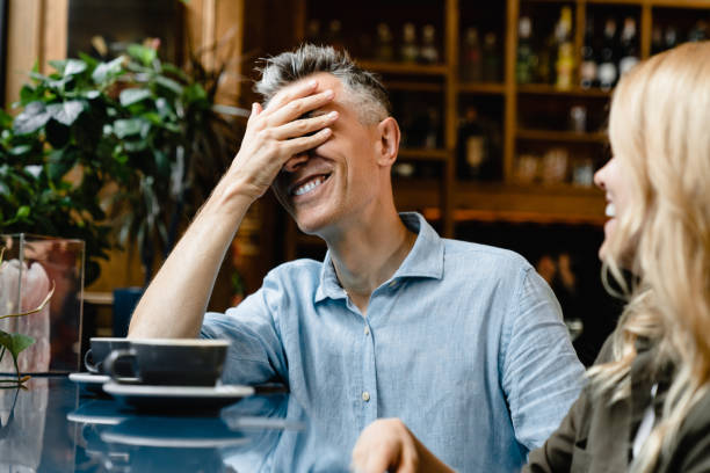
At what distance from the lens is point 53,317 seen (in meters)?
1.41

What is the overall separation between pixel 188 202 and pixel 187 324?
5.13 feet

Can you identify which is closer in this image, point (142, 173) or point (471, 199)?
point (142, 173)

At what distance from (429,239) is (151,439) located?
0.80 meters

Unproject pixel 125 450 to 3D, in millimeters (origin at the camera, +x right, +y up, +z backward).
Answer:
(-195, -182, -675)

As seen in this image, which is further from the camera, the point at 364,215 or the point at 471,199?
the point at 471,199

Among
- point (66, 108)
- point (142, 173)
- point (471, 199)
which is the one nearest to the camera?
point (66, 108)

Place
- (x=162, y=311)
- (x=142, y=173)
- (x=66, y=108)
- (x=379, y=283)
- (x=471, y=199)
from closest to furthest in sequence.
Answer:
(x=162, y=311)
(x=379, y=283)
(x=66, y=108)
(x=142, y=173)
(x=471, y=199)

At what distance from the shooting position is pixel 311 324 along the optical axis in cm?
142

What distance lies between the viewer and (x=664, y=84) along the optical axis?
0.76 meters

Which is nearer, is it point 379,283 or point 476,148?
point 379,283

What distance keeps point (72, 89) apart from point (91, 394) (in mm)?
1015

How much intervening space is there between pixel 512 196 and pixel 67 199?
2944mm

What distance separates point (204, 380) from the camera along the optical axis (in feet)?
2.64

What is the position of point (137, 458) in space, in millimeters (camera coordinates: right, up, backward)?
(-176, -179, -641)

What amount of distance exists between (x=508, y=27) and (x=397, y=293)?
350 centimetres

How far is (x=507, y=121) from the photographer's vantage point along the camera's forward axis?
4531mm

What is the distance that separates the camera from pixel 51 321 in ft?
4.61

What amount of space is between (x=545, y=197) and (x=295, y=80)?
317 cm

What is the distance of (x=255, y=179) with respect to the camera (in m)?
1.31

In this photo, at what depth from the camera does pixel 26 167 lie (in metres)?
1.96

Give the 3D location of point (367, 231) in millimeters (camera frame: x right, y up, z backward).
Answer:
(22, 9, -1419)

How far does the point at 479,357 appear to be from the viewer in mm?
1297
